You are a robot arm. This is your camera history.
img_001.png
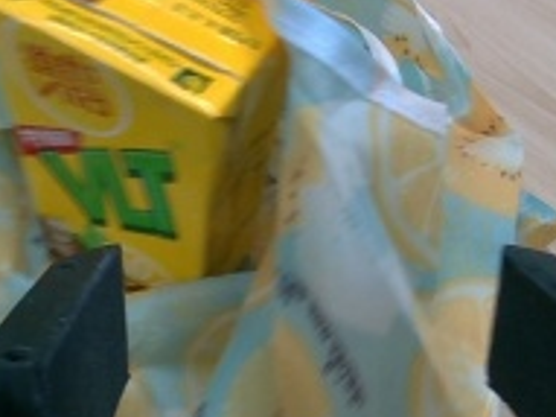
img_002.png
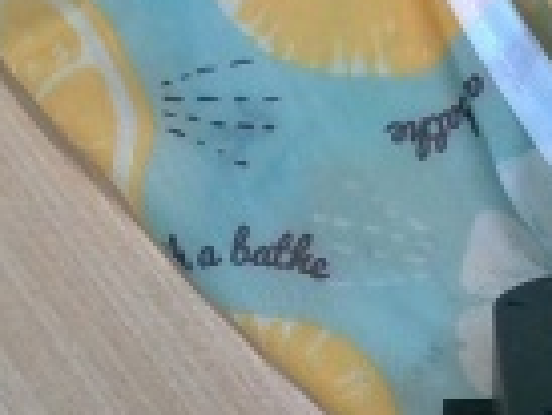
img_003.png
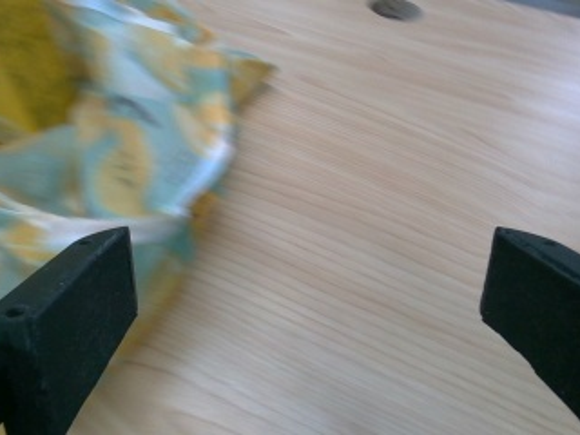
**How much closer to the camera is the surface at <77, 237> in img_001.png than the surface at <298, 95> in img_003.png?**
67 mm

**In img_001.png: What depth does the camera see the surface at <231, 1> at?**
148 mm

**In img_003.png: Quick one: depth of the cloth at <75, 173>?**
184 mm

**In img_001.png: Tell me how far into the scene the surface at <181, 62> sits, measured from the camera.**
137 mm

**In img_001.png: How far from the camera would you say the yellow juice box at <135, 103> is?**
141 mm

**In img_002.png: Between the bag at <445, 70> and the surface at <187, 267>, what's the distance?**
45 mm

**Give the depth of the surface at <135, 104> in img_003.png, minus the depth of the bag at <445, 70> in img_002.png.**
70 mm

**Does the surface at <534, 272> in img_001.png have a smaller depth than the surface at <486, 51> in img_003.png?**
yes

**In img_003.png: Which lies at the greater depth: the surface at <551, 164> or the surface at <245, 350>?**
the surface at <551, 164>

